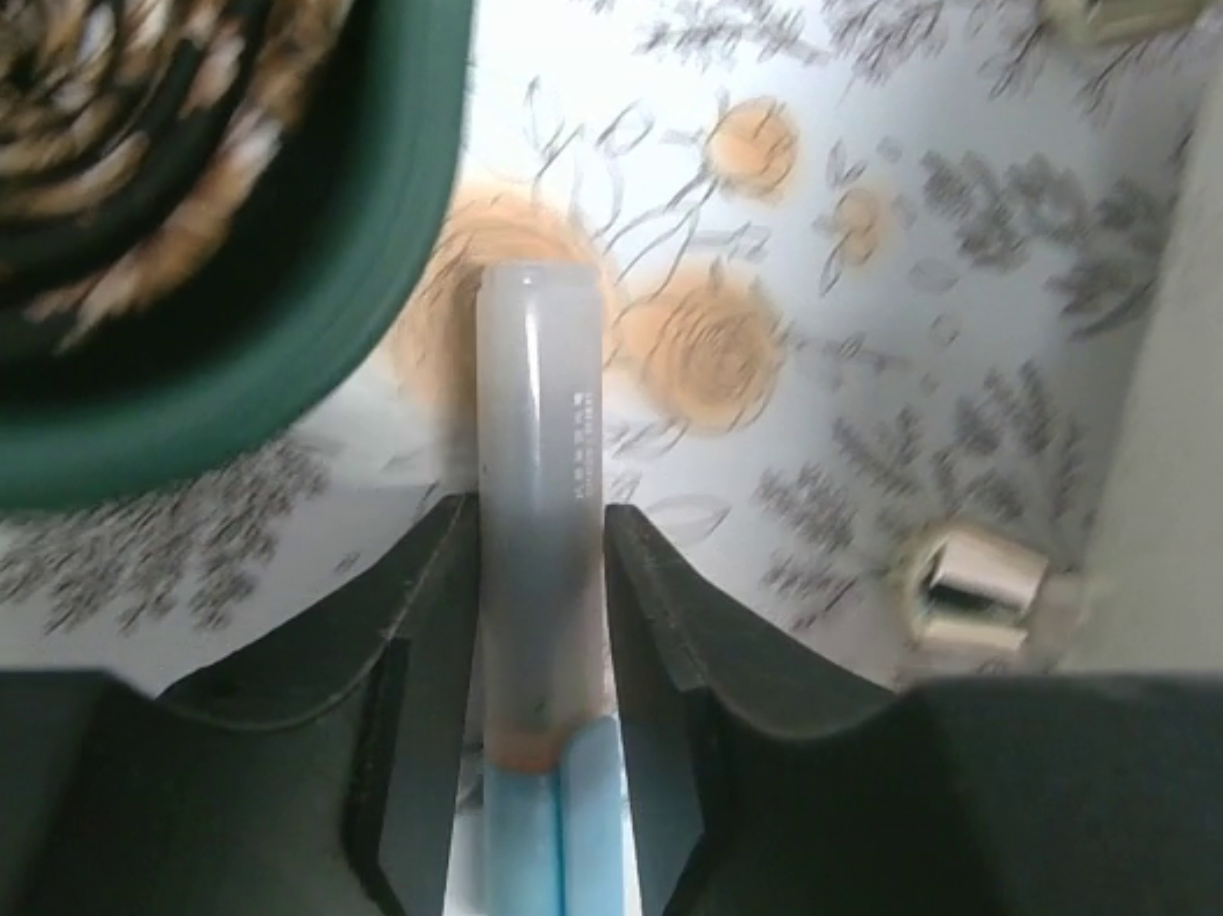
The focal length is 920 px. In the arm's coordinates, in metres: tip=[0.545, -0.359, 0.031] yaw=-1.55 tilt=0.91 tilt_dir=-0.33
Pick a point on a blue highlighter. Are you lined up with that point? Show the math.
Blue highlighter: at (552, 775)
Where the gripper would land if it went straight down: (538, 523)
Offset right in the image ≈ -0.001 m
Offset up in the image ≈ -0.040 m
Image right, in the arm's axes = (cos(yaw), sin(yaw)) = (cos(-1.55), sin(-1.55)) = (0.021, -1.000)
Image up, in the arm's axes = (-sin(yaw), cos(yaw)) = (1.000, 0.021)
Move = offset right × image right + offset up × image up = -0.001 × (0.021, -1.000) + (-0.040) × (1.000, 0.021) = (-0.040, 0.000) m
Goal = tip + move = (0.545, -0.359) + (-0.040, 0.000) = (0.505, -0.359) m
Length of the move = √((-0.040)² + 0.000²) = 0.040 m
Lined up (within 0.02 m)? 0.040 ≥ 0.02, so no
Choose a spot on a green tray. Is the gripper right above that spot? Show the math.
Green tray: at (184, 387)
Where the gripper would land if it went straight down: (538, 523)
Offset right in the image ≈ -0.056 m
Offset up in the image ≈ 0.023 m
Image right, in the arm's axes = (cos(yaw), sin(yaw)) = (cos(-1.55), sin(-1.55)) = (0.021, -1.000)
Image up, in the arm's axes = (-sin(yaw), cos(yaw)) = (1.000, 0.021)
Move = offset right × image right + offset up × image up = -0.056 × (0.021, -1.000) + 0.023 × (1.000, 0.021) = (0.022, 0.056) m
Goal = tip + move = (0.545, -0.359) + (0.022, 0.056) = (0.567, -0.303) m
Length of the move = √(0.022² + 0.056²) = 0.060 m
Lined up (within 0.02 m)? 0.060 ≥ 0.02, so no
